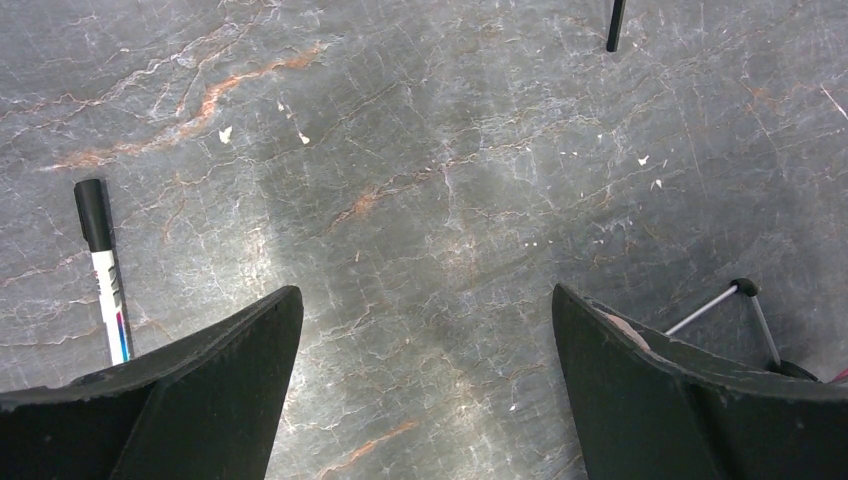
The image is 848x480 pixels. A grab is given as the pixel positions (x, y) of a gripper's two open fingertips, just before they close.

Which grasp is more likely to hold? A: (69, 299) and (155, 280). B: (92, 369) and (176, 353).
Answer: A

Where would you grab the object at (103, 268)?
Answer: [[79, 271], [138, 265]]

